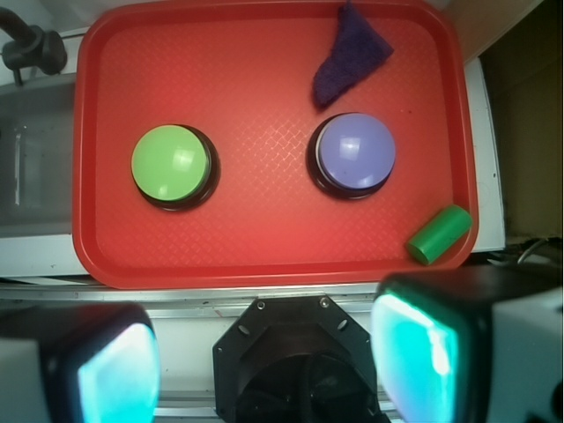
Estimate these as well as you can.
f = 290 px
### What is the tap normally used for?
It is used to turn water on and off and let it run into the sink.

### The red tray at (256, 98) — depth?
30.2 cm

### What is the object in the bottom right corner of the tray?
A green cylinder

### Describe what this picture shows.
A camera above a gripper looks down on a red tray holding two round push buttons, a piece of cloth and a green cylinder, with a sink and tap to the left.

